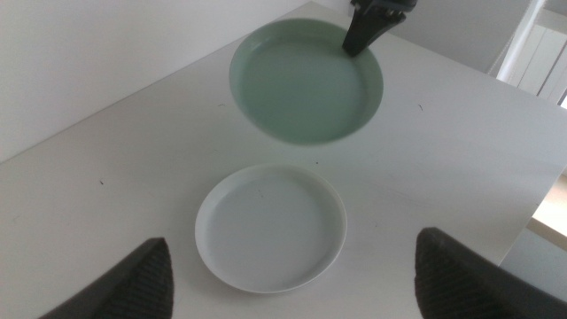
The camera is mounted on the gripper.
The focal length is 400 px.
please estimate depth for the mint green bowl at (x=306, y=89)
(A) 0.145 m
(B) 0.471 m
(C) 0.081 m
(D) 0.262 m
B
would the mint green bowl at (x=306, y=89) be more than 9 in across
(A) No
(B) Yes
A
